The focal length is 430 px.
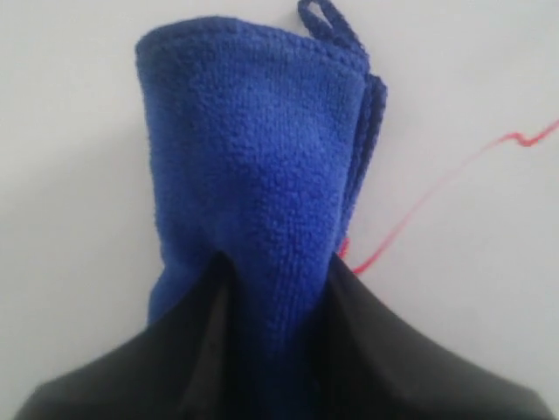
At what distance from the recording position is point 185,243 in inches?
4.54

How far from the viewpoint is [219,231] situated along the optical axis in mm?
105

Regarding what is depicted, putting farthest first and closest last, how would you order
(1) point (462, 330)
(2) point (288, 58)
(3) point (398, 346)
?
1. (1) point (462, 330)
2. (2) point (288, 58)
3. (3) point (398, 346)

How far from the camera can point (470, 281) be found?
13.9cm

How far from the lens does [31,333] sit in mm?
151

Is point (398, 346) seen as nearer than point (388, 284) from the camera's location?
Yes

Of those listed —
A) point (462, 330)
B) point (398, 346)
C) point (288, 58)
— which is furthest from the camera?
point (462, 330)

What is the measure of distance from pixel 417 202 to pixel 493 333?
0.047m

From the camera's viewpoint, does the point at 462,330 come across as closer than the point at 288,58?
No

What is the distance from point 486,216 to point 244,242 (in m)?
0.086

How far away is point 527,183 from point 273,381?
0.102 meters

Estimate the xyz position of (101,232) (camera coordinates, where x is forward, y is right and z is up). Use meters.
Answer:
(0.151, -0.061, -0.015)

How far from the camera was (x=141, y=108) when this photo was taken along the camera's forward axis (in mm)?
154

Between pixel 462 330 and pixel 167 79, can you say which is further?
pixel 462 330

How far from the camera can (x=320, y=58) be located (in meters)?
0.099

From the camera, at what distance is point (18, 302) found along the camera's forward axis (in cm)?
15.2

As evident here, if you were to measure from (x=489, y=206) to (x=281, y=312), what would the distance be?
83mm

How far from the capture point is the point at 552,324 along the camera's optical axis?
136mm

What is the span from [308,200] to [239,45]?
0.037 m

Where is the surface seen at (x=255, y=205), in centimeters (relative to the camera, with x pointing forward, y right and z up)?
(9.7, -0.5, -0.3)

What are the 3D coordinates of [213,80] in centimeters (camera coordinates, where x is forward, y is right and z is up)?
(9.4, -1.4, 2.4)

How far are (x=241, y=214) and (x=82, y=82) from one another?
95 mm

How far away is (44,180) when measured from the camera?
0.155 meters
